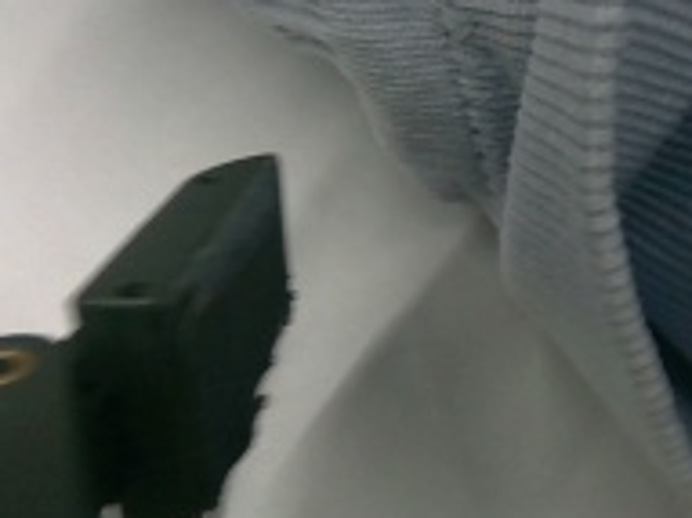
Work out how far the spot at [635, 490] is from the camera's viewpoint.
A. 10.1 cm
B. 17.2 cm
A.
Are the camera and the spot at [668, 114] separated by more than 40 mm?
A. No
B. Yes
B.
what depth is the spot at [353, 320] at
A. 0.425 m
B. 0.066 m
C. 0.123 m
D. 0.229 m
C.
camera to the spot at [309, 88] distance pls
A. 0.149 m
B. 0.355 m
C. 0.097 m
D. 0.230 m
A.
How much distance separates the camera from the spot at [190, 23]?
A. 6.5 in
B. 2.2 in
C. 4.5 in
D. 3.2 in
A.
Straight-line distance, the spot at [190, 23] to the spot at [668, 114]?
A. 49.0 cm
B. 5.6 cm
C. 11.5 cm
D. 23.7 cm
C.
